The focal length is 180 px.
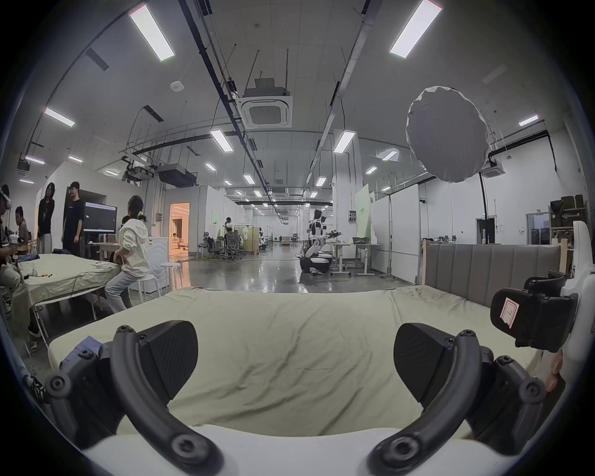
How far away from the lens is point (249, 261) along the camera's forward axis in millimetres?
6418

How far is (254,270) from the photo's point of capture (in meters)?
4.75

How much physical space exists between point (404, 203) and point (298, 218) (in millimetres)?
5781

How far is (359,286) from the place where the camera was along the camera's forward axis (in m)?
3.03

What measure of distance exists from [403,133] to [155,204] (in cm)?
1099.2

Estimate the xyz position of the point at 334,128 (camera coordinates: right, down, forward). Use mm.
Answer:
(1486, -4442, 6076)

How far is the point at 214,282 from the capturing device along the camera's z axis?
3305 millimetres

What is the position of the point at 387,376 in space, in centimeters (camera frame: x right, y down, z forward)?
(24.9, 38.1, 34.3)

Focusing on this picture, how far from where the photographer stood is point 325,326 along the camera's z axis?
0.70 metres

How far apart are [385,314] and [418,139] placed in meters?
1.52

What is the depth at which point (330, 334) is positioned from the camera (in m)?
0.62

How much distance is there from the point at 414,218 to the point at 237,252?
5.97 meters

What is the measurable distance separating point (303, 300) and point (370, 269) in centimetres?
394.0

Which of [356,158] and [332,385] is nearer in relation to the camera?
[332,385]

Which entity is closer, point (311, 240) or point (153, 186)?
point (311, 240)

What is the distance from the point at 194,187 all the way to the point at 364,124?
24.714 ft

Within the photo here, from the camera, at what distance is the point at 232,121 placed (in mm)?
3460

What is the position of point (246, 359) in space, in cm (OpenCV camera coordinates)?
(-15.9, 37.6, 45.0)

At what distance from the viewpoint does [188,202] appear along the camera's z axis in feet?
21.97

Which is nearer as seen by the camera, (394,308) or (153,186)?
(394,308)

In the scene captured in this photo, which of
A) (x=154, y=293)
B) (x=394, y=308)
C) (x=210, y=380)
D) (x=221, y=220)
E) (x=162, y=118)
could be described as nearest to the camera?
(x=210, y=380)

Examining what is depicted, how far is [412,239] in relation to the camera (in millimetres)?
2698

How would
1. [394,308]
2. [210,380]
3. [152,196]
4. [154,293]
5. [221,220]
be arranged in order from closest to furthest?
[210,380] < [394,308] < [154,293] < [152,196] < [221,220]
